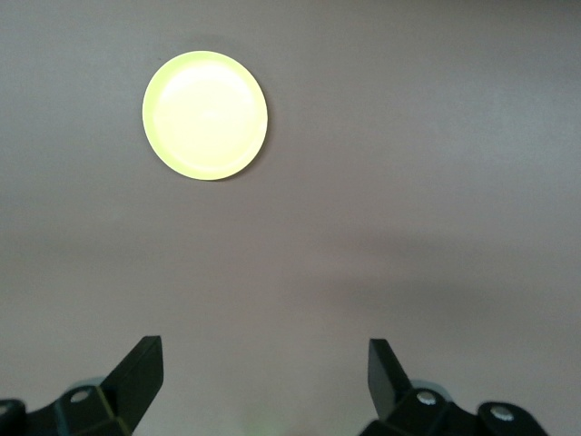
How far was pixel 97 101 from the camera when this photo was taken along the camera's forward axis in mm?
531

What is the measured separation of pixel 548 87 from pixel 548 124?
0.183 feet

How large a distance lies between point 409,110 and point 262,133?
229mm

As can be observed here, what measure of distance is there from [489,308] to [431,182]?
0.823ft

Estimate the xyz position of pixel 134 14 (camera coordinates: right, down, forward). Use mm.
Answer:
(-230, -298, 507)

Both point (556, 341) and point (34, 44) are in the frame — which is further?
point (556, 341)

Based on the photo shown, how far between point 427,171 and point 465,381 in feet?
1.293

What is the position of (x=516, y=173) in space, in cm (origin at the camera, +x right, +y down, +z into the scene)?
(36.0, -7.3, 56.0)

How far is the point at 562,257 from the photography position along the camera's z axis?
59.0 cm

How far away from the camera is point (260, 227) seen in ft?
1.884

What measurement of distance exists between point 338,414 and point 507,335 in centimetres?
33.8

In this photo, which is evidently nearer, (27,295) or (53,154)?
(53,154)

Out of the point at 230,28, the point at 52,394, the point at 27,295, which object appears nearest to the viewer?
the point at 230,28

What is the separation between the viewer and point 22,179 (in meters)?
0.555

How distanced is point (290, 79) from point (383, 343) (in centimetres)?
46.7

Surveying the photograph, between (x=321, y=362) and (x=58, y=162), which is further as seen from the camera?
(x=321, y=362)

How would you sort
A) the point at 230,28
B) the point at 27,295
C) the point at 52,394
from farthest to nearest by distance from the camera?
the point at 52,394 > the point at 27,295 > the point at 230,28

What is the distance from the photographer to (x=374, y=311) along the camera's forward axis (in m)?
0.607

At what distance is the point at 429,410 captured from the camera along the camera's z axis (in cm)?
10.0

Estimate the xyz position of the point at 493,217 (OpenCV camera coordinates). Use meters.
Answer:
(0.330, -0.003, 0.574)

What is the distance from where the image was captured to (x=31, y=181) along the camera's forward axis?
55.5cm

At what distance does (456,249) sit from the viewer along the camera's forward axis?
585mm

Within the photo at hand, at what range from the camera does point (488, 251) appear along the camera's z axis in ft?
1.923
